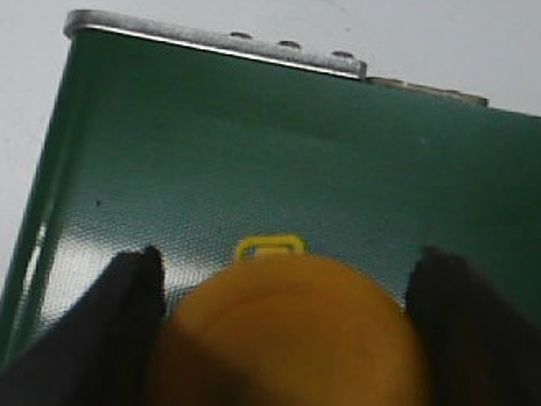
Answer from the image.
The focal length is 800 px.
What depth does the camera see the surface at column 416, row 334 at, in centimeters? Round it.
~12 centimeters
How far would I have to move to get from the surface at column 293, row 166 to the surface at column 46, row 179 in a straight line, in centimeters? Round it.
~6 centimeters
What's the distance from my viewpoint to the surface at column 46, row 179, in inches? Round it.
~8 inches
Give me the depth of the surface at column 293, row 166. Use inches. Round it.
~8 inches
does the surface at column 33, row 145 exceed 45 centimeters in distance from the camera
no
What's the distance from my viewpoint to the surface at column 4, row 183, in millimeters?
~270 millimeters
